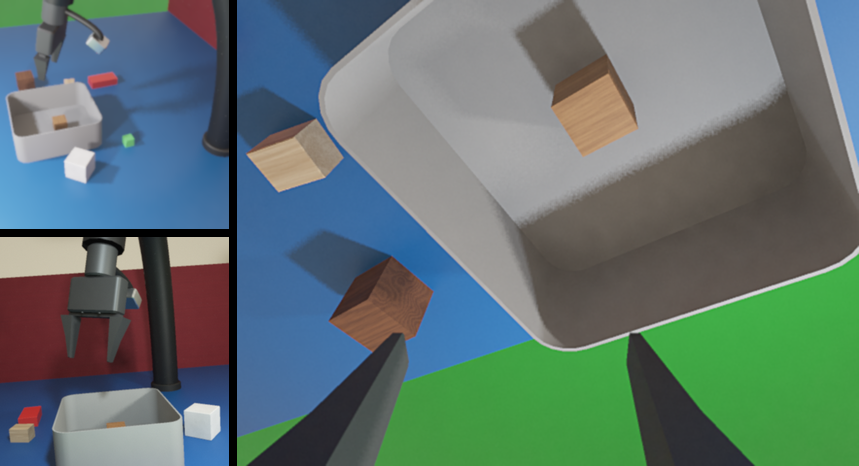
[INFO] pixel (483, 261) vs the cube at (594, 106) nearer: the cube at (594, 106)
[INFO] distance from camera to pixel (841, 458): 168 centimetres
[INFO] more distant: the block at (296, 155) or pixel (390, 306): pixel (390, 306)
[INFO] the bin at (634, 207) depth (from camera): 30 centimetres
[INFO] distant one of pixel (753, 292), pixel (656, 251): pixel (656, 251)
